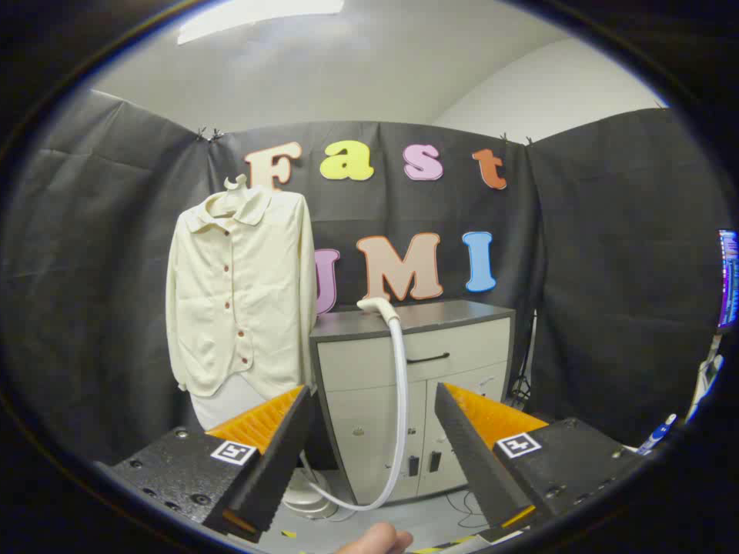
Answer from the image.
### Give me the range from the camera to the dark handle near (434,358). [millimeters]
552 mm

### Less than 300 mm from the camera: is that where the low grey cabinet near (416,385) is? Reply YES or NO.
NO

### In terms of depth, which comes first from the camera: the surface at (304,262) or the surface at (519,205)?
the surface at (304,262)

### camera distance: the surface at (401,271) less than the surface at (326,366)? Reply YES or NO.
NO

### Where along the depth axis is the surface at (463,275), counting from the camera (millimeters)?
1060 mm

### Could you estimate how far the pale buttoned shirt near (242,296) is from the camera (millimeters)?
549 mm

